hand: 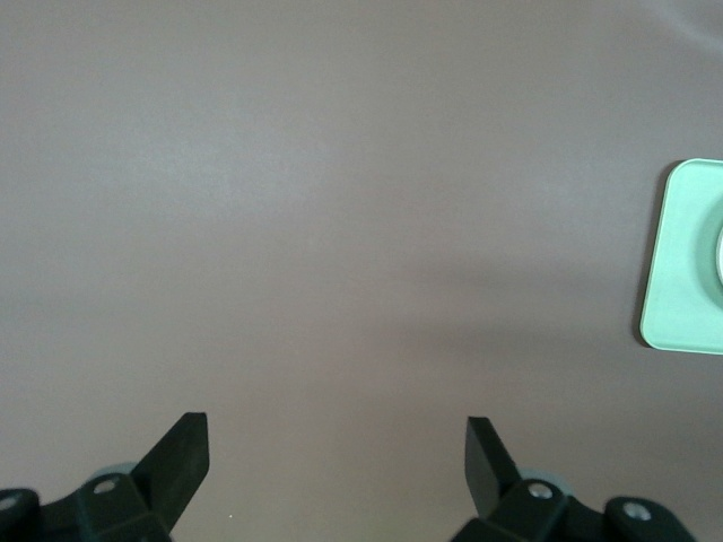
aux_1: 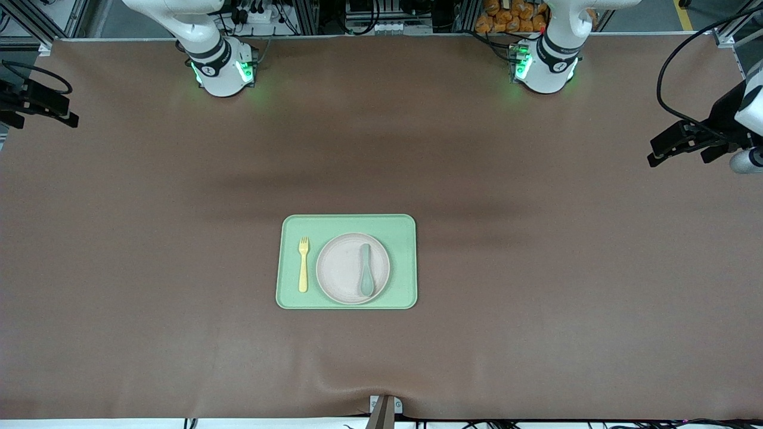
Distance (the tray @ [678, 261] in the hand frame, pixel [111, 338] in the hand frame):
80.2 cm
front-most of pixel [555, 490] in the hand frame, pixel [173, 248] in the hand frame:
Pixel [555, 490] in the hand frame
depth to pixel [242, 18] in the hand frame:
55.9 cm
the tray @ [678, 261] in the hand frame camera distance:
60.5 cm
